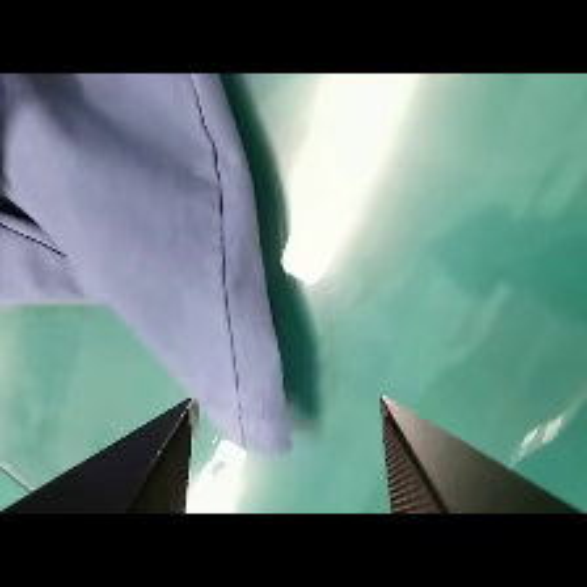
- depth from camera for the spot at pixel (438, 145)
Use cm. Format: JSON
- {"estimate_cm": 19.5}
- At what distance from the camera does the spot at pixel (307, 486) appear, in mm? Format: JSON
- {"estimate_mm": 262}
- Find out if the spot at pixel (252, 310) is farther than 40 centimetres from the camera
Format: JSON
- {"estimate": false}
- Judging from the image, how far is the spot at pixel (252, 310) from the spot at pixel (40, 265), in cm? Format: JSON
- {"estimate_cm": 11.4}
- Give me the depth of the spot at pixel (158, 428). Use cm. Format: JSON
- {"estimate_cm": 14.4}
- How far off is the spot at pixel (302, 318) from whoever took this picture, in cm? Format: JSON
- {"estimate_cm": 23.9}
